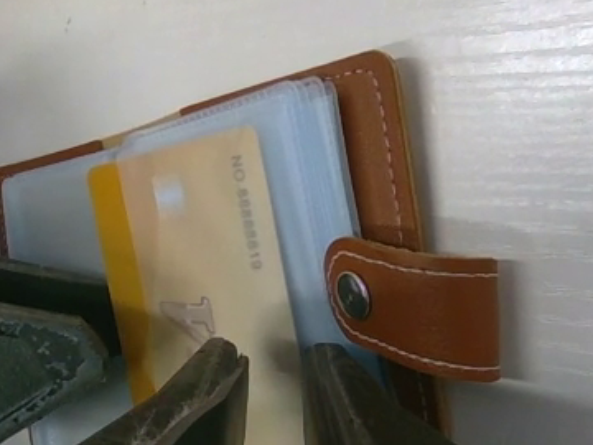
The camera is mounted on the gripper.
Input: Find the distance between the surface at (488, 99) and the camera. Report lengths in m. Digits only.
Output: 0.130
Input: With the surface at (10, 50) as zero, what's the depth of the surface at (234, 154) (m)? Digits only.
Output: -0.085
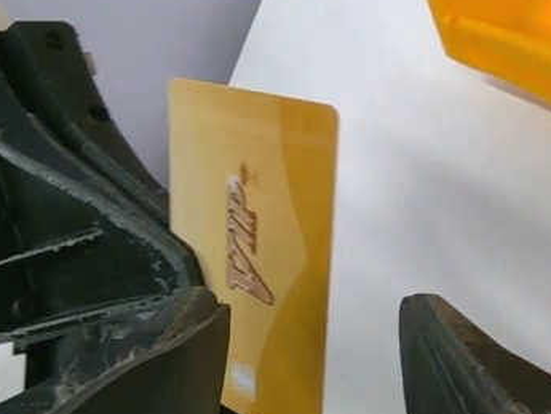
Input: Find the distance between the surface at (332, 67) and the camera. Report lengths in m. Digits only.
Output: 0.509
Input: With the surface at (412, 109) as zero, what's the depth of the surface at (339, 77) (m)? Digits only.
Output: 0.080
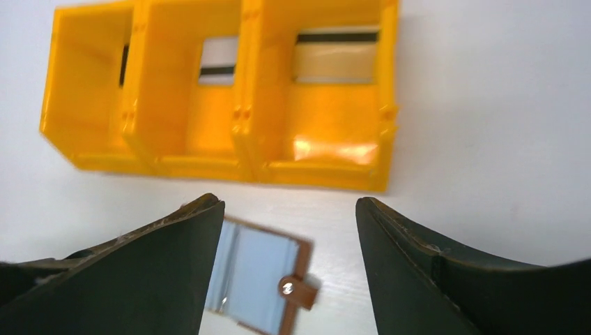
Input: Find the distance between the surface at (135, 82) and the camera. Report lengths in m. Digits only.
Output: 0.289
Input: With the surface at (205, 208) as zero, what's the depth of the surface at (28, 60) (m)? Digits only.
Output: 0.337
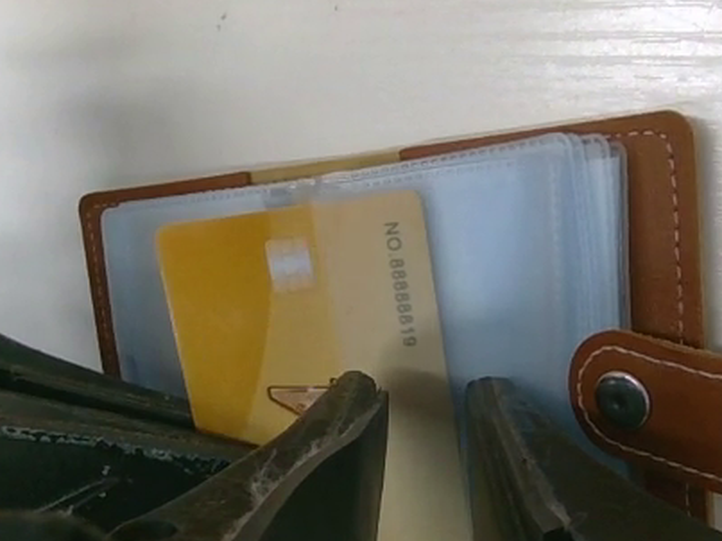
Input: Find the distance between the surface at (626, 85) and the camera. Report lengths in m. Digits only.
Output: 0.131
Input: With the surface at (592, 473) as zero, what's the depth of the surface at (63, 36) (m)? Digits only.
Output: 0.147
